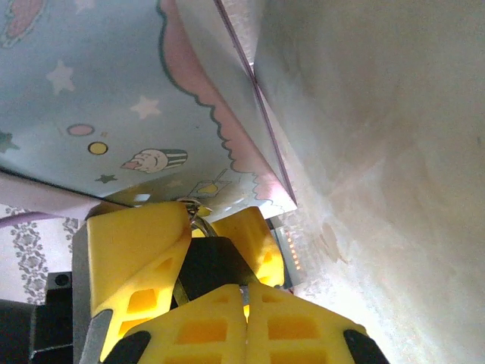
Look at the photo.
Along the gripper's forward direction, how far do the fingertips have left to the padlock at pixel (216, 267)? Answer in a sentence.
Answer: Along the tool axis, the padlock at pixel (216, 267) sits beyond the tool tip by 1.4 centimetres.
